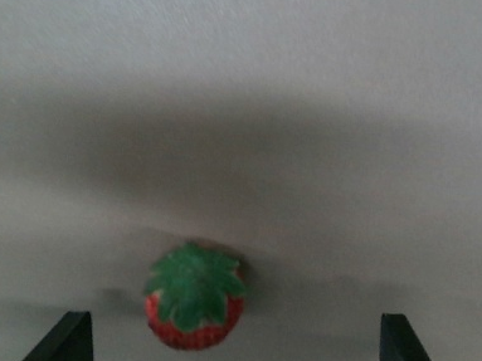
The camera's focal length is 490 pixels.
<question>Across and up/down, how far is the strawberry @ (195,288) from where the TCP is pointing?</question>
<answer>12 mm left; 19 mm up.</answer>
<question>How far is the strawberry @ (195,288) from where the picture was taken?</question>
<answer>Roughly 147 mm.</answer>
